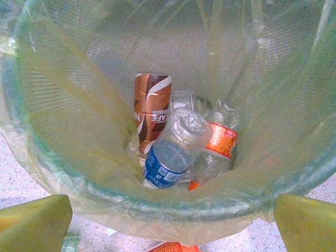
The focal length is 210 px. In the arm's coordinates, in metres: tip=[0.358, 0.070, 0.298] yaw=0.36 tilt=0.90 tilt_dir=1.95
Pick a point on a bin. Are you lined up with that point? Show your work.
Bin: at (157, 210)
Spot straight below the gripper: (172, 205)
Offset right in the image: about -0.007 m
Offset up in the image: about -0.003 m
Image right, in the arm's axes = (cos(yaw), sin(yaw)) = (cos(0.36), sin(0.36)) = (0.936, 0.352)
Image up, in the arm's axes = (-sin(yaw), cos(yaw)) = (-0.352, 0.936)
Move = offset right * image right + offset up * image up = -0.007 * (0.936, 0.352) + (-0.003) * (-0.352, 0.936) = (-0.005, -0.005) m
New position = tip + move = (0.358, 0.070) + (-0.005, -0.005) = (0.353, 0.065) m
Length of the move = sqrt((-0.005)^2 + (-0.005)^2) = 0.007 m
Lined up (within 0.02 m)? 0.007 < 0.02, so yes
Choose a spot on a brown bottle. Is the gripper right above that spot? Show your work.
Brown bottle: at (152, 105)
Spot straight below the gripper: (172, 205)
Offset right in the image: about -0.034 m
Offset up in the image: about 0.163 m
Image right, in the arm's axes = (cos(yaw), sin(yaw)) = (cos(0.36), sin(0.36)) = (0.936, 0.352)
Image up, in the arm's axes = (-sin(yaw), cos(yaw)) = (-0.352, 0.936)
Move = offset right * image right + offset up * image up = -0.034 * (0.936, 0.352) + 0.163 * (-0.352, 0.936) = (-0.089, 0.141) m
New position = tip + move = (0.358, 0.070) + (-0.089, 0.141) = (0.269, 0.211) m
Length of the move = sqrt((-0.089)^2 + 0.141^2) = 0.167 m
Lined up (within 0.02 m)? 0.167 >= 0.02, so no
